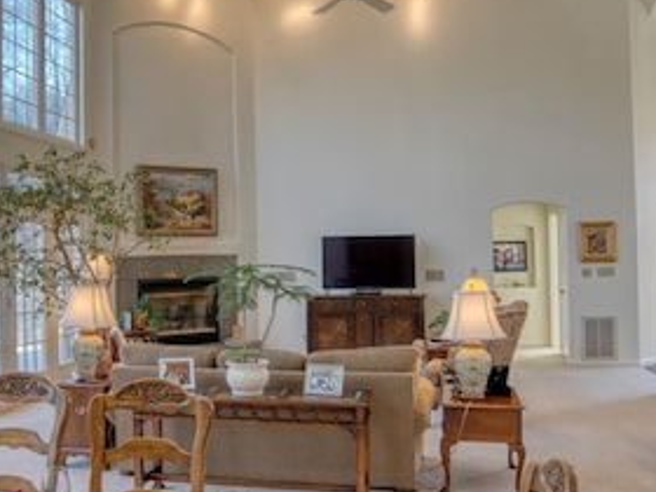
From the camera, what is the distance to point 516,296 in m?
10.5

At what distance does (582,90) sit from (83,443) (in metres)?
7.58

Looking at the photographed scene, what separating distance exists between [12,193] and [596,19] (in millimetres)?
7487

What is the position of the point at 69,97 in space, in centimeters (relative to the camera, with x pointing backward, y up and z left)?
(-820, 180, 314)

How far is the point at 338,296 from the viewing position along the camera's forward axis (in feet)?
30.7

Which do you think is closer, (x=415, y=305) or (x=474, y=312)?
(x=474, y=312)

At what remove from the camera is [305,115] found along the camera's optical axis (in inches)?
389

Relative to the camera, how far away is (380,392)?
4105 millimetres

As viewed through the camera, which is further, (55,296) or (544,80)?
(544,80)

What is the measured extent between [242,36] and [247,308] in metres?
3.89

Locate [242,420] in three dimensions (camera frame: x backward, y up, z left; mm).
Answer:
(-3983, -992, 500)

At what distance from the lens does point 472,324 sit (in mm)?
4341

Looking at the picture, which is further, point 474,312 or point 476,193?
point 476,193

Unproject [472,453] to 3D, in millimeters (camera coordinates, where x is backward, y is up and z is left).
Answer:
(-5162, -1480, -1006)

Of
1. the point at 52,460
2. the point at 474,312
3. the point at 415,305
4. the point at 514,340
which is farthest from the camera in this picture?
the point at 415,305

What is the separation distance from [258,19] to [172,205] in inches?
119

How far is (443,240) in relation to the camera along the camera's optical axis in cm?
956

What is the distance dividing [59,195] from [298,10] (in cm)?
498

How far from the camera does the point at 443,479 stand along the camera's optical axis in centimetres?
439

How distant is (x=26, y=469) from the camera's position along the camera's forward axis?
477 cm

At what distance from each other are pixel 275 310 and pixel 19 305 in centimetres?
349

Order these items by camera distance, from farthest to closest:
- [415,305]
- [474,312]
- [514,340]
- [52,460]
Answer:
1. [415,305]
2. [514,340]
3. [474,312]
4. [52,460]

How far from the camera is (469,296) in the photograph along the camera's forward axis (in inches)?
173
